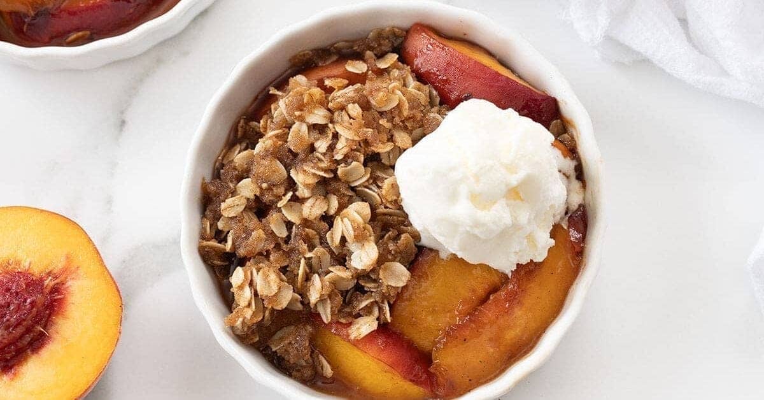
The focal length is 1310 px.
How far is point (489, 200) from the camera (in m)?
0.400
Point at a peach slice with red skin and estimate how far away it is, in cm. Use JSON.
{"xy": [473, 76], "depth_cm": 42.9}
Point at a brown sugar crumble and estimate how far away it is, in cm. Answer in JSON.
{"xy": [318, 202], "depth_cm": 42.2}
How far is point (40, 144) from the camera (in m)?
0.493
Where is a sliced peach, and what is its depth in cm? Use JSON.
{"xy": [507, 320], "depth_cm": 41.7}
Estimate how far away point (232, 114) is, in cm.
45.0
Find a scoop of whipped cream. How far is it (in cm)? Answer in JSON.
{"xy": [484, 186], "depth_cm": 39.7}
